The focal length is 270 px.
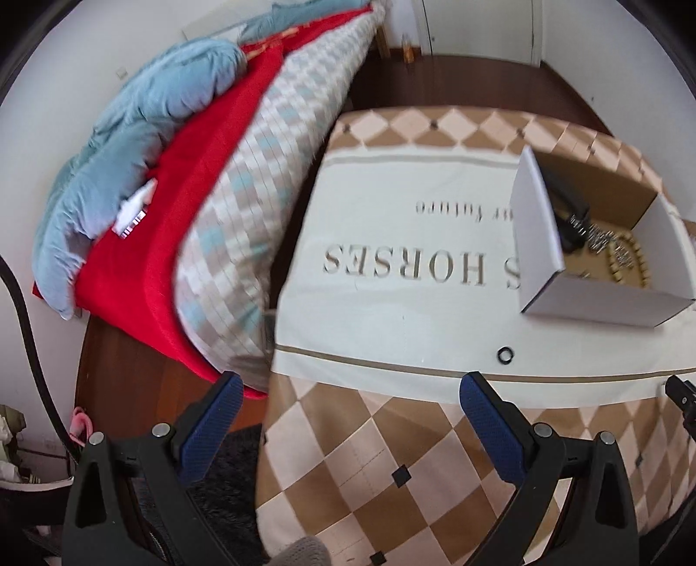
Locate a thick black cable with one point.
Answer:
[26,331]

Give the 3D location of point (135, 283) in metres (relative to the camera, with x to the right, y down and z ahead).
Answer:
(-0.264, -0.015, 0.251)

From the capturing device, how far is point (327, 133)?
0.424 m

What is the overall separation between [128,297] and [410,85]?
1.564m

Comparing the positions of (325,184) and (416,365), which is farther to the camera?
(325,184)

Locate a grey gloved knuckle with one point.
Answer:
[302,551]

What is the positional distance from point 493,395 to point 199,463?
106 millimetres

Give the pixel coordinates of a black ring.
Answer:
(505,354)

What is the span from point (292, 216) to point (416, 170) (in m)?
0.202

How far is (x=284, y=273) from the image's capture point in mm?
365

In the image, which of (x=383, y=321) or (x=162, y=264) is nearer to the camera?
(x=383, y=321)

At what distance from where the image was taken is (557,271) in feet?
0.392

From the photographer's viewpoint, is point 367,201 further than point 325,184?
No

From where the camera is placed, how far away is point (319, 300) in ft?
0.757

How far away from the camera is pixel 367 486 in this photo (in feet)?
0.533

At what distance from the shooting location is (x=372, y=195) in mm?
263

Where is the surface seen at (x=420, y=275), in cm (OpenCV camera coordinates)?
(5.9, -1.7, 21.6)

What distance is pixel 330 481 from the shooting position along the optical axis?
0.170m

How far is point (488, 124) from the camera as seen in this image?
0.879 ft

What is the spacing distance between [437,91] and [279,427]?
1530 mm
